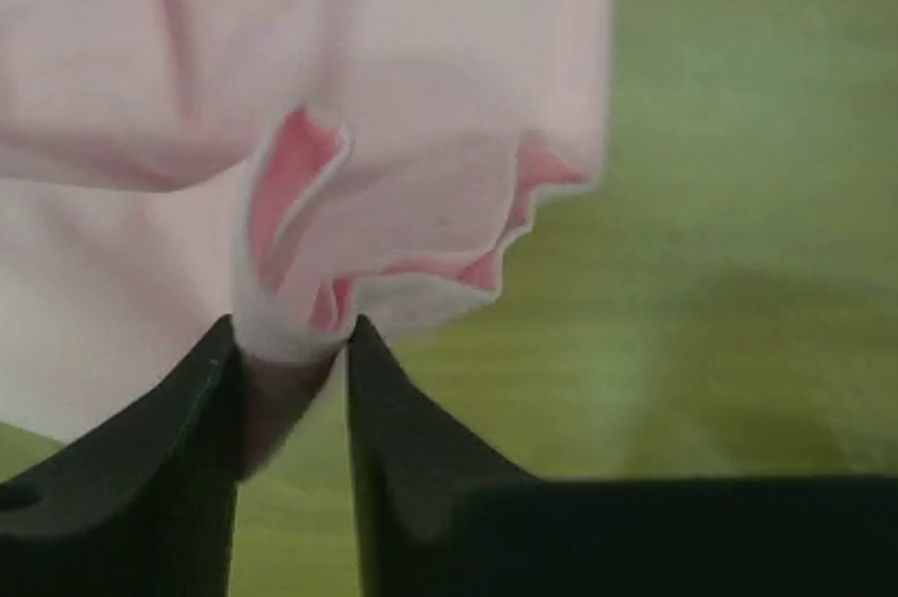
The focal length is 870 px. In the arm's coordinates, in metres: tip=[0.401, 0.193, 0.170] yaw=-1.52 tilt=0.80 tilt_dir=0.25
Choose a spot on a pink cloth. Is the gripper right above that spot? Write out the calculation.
Pink cloth: pixel (69, 25)
Spot straight below the gripper: (291, 335)
Error right in the image ≈ -0.103 m
Error up in the image ≈ 0.072 m
Image right, in the arm's axes = (cos(yaw), sin(yaw)) = (cos(-1.52), sin(-1.52)) = (0.051, -0.999)
Image up, in the arm's axes = (-sin(yaw), cos(yaw)) = (0.999, 0.051)
Move = error right × image right + error up × image up = -0.103 × (0.051, -0.999) + 0.072 × (0.999, 0.051) = (0.067, 0.107) m
Goal = tip + move = (0.401, 0.193) + (0.067, 0.107) = (0.468, 0.300) m
Distance to move = √(0.067² + 0.107²) = 0.126 m
Lined up (within 0.02 m)? 0.126 ≥ 0.02, so no
